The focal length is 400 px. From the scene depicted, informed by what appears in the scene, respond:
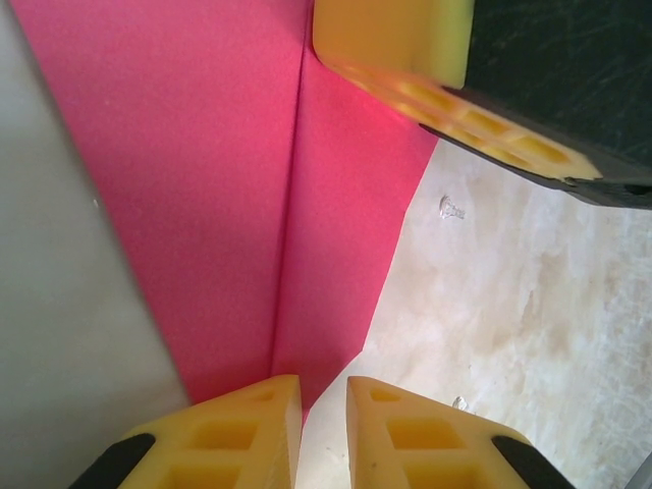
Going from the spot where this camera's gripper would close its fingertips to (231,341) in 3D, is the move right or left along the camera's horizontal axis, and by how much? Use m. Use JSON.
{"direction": "left", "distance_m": 0.019}

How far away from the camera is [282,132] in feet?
0.28

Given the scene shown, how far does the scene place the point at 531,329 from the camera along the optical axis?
0.570ft

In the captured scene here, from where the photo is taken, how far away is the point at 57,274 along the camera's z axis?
0.209 ft

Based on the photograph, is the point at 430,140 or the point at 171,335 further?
the point at 430,140

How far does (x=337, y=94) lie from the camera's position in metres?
0.09

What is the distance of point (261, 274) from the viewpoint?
0.09 meters

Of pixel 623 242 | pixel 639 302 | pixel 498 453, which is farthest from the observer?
pixel 639 302

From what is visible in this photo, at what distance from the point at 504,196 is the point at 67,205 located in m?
0.14

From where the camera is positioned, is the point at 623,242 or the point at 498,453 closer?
the point at 498,453

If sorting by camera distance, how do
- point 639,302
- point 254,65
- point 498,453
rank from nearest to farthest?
point 498,453 → point 254,65 → point 639,302

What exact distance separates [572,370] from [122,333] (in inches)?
8.89

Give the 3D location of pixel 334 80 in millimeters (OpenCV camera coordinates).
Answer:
(3, -37, 89)

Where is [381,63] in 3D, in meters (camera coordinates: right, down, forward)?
(0.010, -0.030, 0.066)

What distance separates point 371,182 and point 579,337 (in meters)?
0.18

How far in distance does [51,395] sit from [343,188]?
2.76 inches

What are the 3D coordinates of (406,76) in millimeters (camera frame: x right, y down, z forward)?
(14, -27, 63)

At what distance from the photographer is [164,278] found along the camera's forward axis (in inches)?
2.90

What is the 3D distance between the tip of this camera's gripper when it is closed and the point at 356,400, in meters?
0.02

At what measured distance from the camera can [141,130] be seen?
6.8 centimetres

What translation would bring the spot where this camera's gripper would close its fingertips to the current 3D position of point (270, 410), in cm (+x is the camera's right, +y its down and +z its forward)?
(-1.0, -0.5, -2.2)

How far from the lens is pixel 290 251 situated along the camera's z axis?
0.09 metres

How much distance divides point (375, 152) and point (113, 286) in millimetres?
66

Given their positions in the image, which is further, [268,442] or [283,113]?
[283,113]

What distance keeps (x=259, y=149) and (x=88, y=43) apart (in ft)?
0.11

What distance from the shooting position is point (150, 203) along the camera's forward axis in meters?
0.07

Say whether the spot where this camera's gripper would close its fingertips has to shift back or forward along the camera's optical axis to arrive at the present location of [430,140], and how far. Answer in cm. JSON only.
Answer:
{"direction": "forward", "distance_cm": 2.0}
